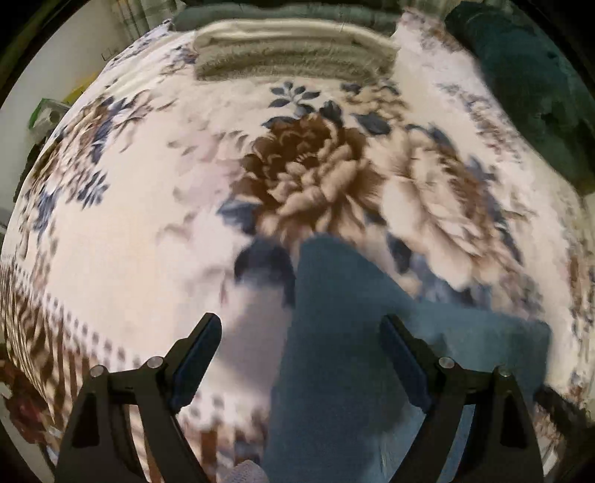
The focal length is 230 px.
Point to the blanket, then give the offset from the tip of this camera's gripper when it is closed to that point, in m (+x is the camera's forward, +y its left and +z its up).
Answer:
(130, 223), offset (0.047, 0.164, 0.064)

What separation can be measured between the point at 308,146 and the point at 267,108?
0.075 m

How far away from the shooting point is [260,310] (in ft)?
0.546

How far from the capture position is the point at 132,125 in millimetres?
212

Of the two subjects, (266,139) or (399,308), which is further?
(266,139)

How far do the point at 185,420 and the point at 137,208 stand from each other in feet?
0.662

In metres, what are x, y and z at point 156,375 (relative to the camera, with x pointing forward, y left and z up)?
(0.064, 0.053, -0.046)

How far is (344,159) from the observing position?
0.663ft

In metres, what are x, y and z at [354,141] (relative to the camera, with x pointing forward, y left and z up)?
(0.209, -0.059, 0.116)

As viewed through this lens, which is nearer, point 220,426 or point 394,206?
point 220,426

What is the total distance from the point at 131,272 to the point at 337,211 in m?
0.193

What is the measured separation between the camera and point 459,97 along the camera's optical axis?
250 mm

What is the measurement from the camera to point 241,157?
0.654 feet

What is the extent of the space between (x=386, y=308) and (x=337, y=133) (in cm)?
17.5

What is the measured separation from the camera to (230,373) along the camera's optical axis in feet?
0.500

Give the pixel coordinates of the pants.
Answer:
(357, 353)

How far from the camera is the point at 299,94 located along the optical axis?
22.5cm

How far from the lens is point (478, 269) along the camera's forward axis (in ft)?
0.585
